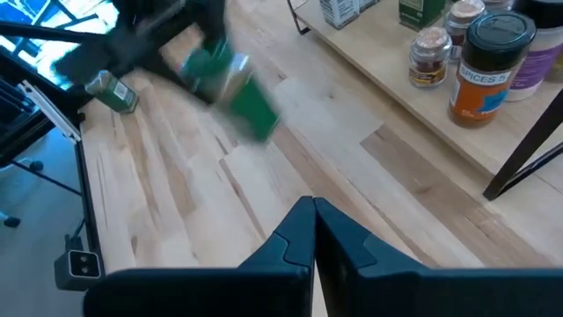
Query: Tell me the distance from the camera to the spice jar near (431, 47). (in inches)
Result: 11.2
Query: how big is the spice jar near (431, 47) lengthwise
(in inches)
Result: 2.4
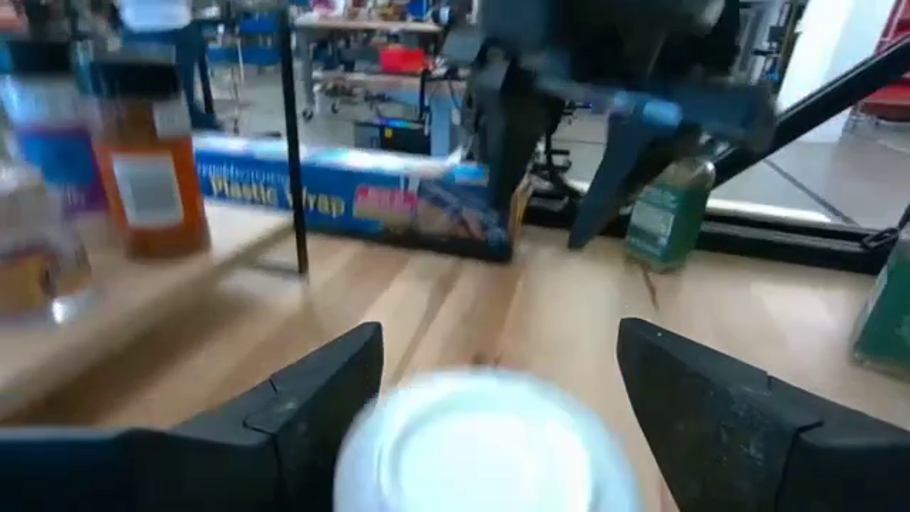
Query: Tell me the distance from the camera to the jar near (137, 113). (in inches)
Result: 8.6
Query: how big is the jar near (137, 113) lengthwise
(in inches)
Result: 4.1
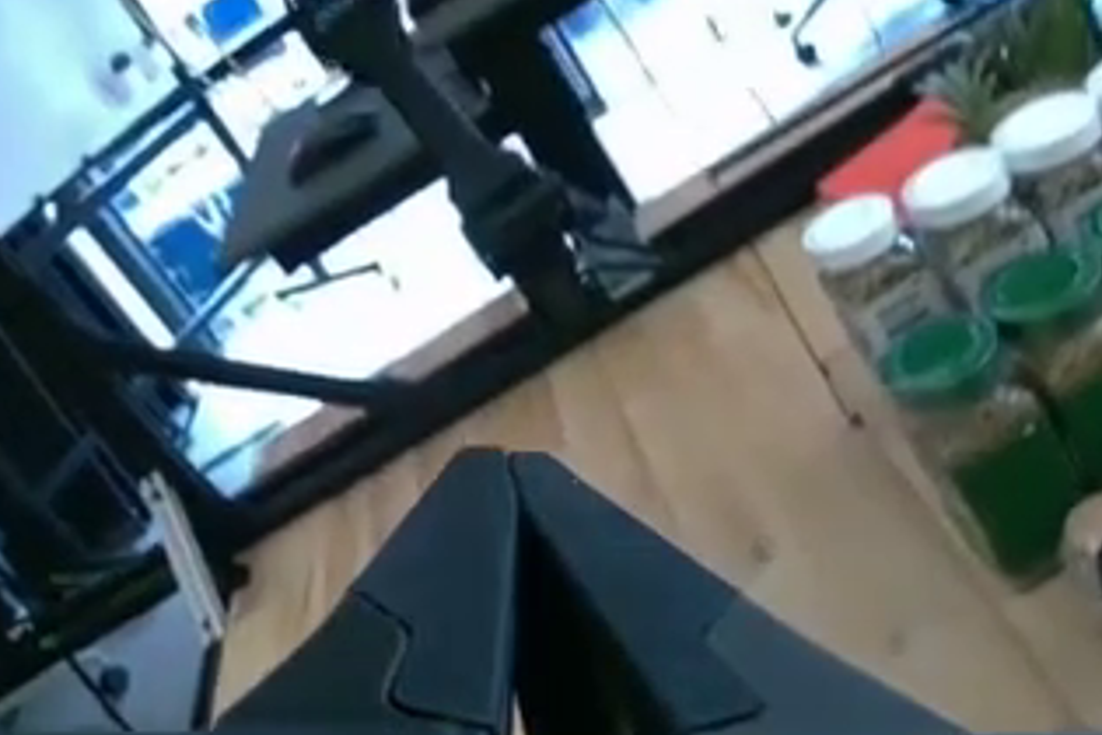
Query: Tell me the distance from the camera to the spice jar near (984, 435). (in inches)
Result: 16.5
